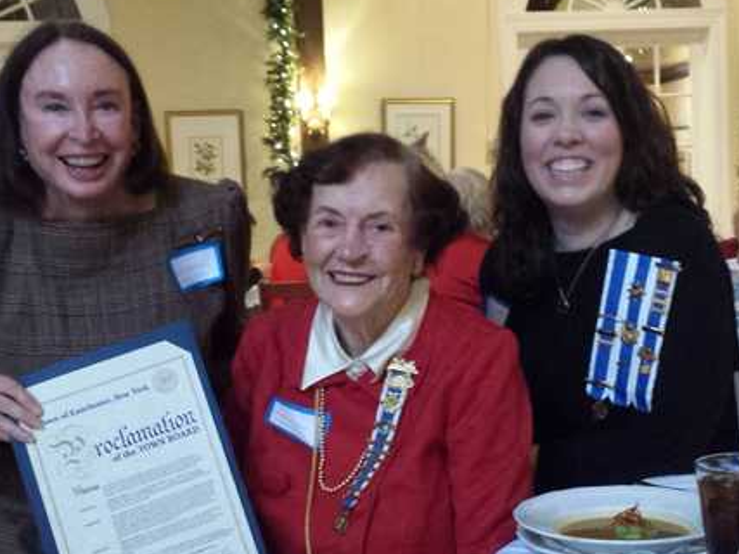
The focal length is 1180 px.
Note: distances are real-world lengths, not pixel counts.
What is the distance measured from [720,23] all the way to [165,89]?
4.37 metres

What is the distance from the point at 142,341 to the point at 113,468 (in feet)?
0.57

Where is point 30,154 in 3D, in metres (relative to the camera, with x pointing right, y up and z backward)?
(-0.52, 0.19, -1.80)

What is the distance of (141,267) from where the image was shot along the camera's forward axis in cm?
184

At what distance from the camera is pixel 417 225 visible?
5.80 ft

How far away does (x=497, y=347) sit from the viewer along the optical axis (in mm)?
1718

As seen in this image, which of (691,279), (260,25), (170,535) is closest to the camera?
(170,535)

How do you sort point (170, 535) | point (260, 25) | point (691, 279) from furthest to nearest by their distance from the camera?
point (260, 25), point (691, 279), point (170, 535)

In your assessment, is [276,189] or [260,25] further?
[260,25]

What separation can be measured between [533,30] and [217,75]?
2492 millimetres

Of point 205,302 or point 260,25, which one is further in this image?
point 260,25

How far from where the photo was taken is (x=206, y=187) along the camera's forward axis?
6.41 feet

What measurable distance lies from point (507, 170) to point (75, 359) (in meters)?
0.93

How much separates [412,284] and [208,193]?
38 centimetres

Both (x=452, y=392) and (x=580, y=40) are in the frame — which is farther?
(x=580, y=40)

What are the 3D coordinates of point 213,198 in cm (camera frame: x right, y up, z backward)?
(-26, 13, -194)

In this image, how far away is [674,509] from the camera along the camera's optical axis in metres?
1.48

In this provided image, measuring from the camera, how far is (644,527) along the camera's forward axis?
143 cm

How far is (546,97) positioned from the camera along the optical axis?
200 cm

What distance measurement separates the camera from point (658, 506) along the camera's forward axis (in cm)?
150

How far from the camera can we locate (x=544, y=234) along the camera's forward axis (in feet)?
6.95

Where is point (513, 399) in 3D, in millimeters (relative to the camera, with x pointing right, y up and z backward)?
(206, -175, -1695)

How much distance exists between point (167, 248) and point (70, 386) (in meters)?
0.34
